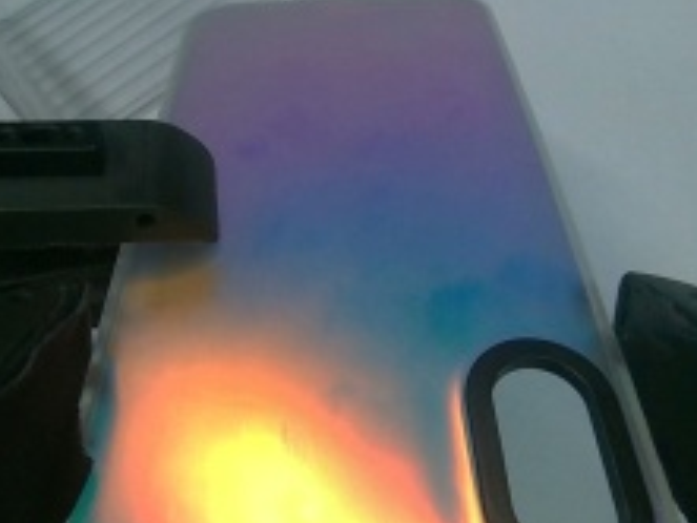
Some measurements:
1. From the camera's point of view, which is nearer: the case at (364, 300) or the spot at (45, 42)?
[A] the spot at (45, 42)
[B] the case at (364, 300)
[B] the case at (364, 300)
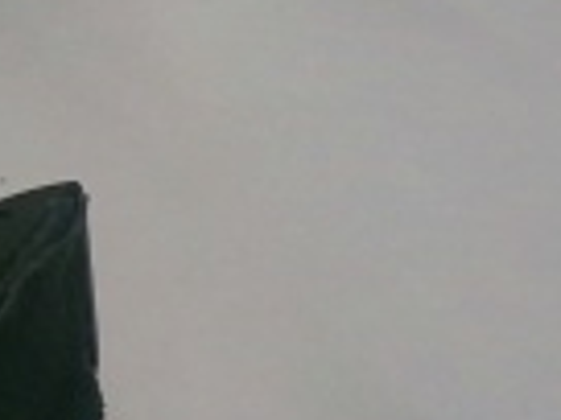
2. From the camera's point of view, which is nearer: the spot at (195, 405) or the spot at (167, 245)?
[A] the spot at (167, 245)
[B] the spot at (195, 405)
[B] the spot at (195, 405)
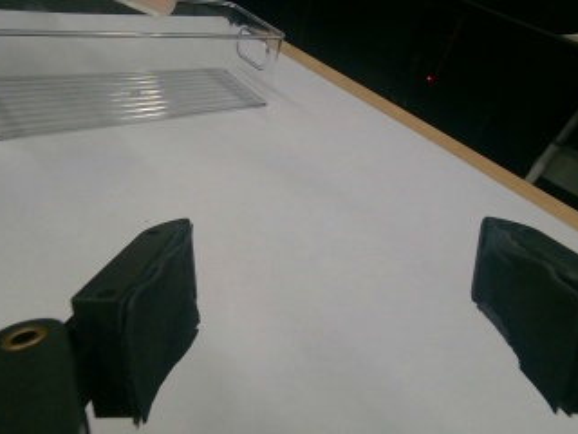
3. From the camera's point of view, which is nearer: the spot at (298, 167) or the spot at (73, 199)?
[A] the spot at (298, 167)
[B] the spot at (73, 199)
[B] the spot at (73, 199)
